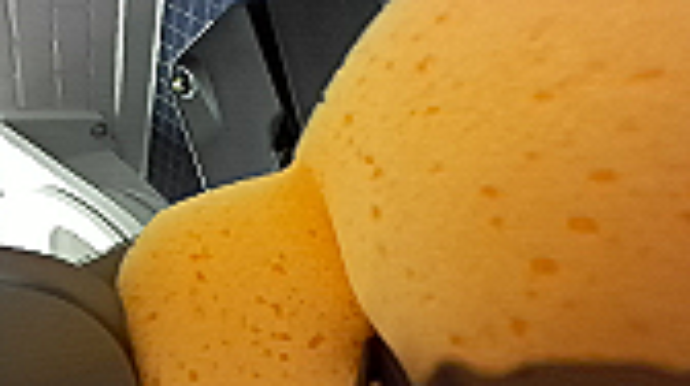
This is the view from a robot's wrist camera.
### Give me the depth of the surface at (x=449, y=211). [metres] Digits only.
0.063

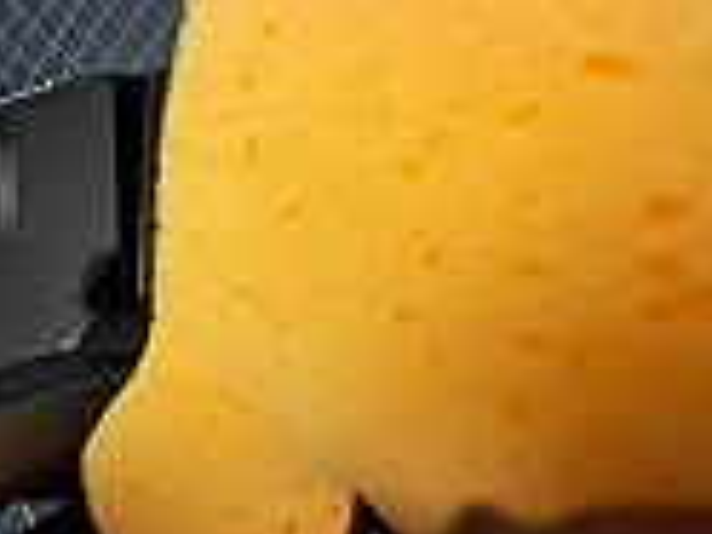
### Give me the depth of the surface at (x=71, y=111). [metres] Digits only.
0.480

